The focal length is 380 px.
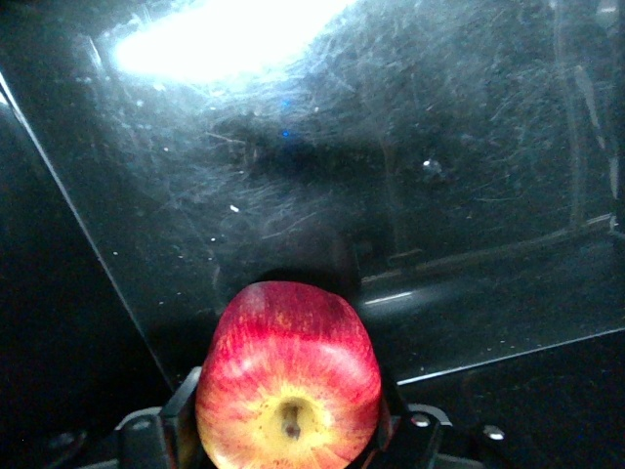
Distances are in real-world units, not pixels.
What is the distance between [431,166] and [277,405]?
10.9cm

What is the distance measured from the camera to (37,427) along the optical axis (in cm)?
12.1

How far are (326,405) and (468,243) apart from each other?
0.10 metres

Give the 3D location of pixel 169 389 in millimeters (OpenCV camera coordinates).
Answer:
(-75, 77, 192)

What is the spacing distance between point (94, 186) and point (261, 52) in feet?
0.28

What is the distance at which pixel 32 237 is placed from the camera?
0.448ft

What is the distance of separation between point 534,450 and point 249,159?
0.17m

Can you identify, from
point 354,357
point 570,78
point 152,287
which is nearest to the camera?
point 354,357

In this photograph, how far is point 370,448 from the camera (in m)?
0.15

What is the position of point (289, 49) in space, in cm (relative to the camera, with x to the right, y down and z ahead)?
(-1.0, -7.0, 13.9)

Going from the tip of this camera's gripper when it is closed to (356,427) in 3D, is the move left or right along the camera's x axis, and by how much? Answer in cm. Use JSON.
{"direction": "right", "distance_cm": 2.4}

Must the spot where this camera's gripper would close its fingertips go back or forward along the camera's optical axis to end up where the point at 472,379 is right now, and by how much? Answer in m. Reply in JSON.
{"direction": "forward", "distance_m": 0.026}

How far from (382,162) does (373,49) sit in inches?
1.68

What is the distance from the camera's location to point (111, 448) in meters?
0.11

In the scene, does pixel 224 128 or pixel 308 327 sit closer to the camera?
pixel 308 327

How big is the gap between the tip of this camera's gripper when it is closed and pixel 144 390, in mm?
70

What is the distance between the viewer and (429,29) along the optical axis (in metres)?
0.14

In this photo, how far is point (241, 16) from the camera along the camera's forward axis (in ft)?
0.44

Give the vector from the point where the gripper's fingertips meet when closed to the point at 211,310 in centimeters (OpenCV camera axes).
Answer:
(-3.9, -2.9, 1.4)

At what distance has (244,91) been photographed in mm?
143

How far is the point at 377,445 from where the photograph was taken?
0.459 ft

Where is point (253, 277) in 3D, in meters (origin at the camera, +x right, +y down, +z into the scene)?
(-0.028, 0.017, 0.173)

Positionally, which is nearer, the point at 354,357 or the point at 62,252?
the point at 354,357

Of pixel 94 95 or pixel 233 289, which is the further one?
pixel 233 289

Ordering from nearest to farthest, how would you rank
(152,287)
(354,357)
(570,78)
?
(354,357) < (570,78) < (152,287)

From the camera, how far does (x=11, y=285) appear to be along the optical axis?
0.12 m

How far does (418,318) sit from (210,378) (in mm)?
105
